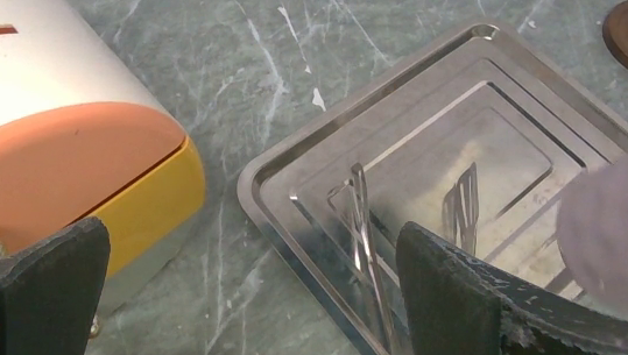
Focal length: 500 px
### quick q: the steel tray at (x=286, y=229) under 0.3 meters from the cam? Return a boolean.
false

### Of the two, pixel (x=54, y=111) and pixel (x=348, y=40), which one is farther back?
pixel (x=348, y=40)

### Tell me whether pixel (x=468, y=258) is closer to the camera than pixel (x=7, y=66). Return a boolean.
true

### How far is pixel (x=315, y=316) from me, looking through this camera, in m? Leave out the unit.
0.409

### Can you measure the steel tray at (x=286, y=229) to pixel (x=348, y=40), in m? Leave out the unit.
0.224

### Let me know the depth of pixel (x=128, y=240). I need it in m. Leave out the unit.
0.292

